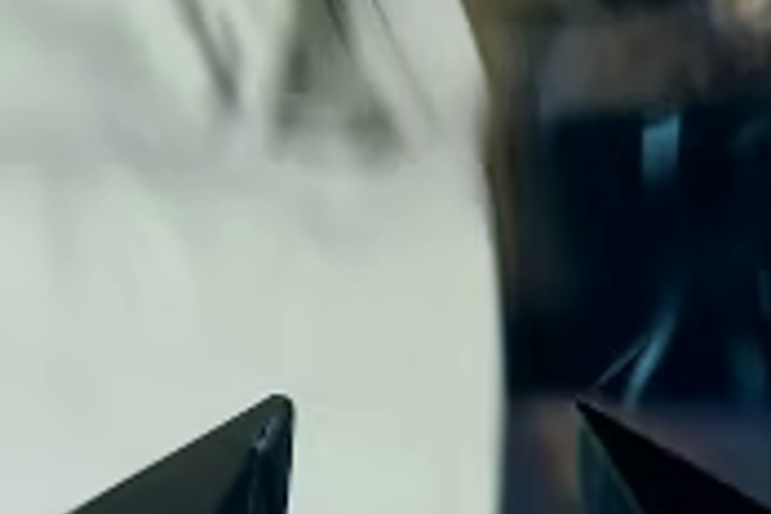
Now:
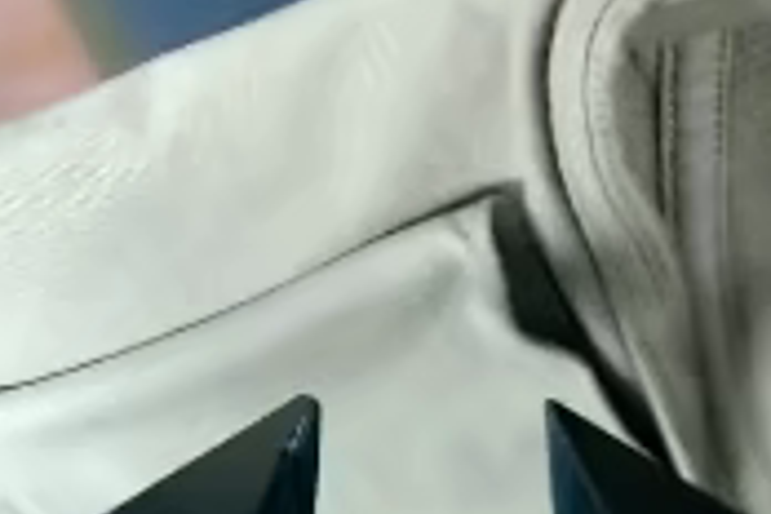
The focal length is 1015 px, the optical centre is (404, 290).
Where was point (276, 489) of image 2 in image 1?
on the gripper
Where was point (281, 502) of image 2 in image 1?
on the gripper
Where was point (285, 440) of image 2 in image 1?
on the gripper
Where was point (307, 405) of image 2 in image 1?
on the gripper
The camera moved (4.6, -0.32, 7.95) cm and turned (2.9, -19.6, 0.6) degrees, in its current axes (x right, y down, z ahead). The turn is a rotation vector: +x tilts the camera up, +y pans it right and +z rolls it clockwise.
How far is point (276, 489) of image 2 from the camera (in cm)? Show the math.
In image 1: it moves with the camera, so can't triangulate
Depth ≈ 13.7 cm
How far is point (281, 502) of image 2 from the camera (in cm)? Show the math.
In image 1: it moves with the camera, so can't triangulate
Depth ≈ 14.1 cm
